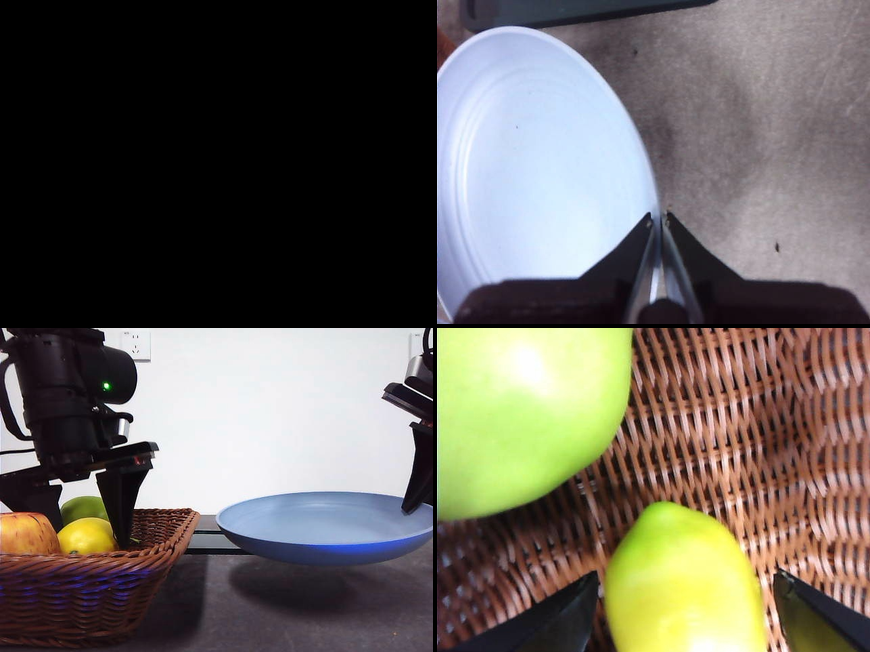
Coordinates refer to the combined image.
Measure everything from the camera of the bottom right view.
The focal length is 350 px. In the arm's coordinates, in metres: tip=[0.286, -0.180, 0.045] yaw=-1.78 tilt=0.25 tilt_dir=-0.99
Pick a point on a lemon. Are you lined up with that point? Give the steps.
Lemon: pixel (686, 610)
Where the gripper would land: (686, 581)
Offset right in the picture ~ -0.004 m
Offset up in the picture ~ -0.001 m
Picture right, in the arm's axes = (cos(yaw), sin(yaw)) = (cos(-1.78), sin(-1.78)) = (-0.208, -0.978)
Picture up, in the arm's axes = (-sin(yaw), cos(yaw)) = (0.978, -0.208)
Move = offset right * picture right + offset up * picture up = -0.004 * (-0.208, -0.978) + (-0.001) * (0.978, -0.208) = (0.000, 0.004) m
Target = tip + move = (0.286, -0.180) + (0.000, 0.004) = (0.286, -0.176) m
Distance to move = sqrt(0.000**2 + 0.004**2) = 0.004 m
Lined up (within 0.02 m)? 0.004 < 0.02, so yes
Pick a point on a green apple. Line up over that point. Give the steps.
Green apple: pixel (522, 413)
Where the gripper would land: (686, 581)
Offset right in the picture ~ -0.043 m
Offset up in the picture ~ 0.057 m
Picture right, in the arm's axes = (cos(yaw), sin(yaw)) = (cos(-1.78), sin(-1.78)) = (-0.208, -0.978)
Picture up, in the arm's axes = (-sin(yaw), cos(yaw)) = (0.978, -0.208)
Move = offset right * picture right + offset up * picture up = -0.043 * (-0.208, -0.978) + 0.057 * (0.978, -0.208) = (0.065, 0.030) m
Target = tip + move = (0.286, -0.180) + (0.065, 0.030) = (0.351, -0.150) m
Distance to move = sqrt(0.065**2 + 0.030**2) = 0.072 m
Lined up to begin with (within 0.02 m)? 0.072 >= 0.02, so no
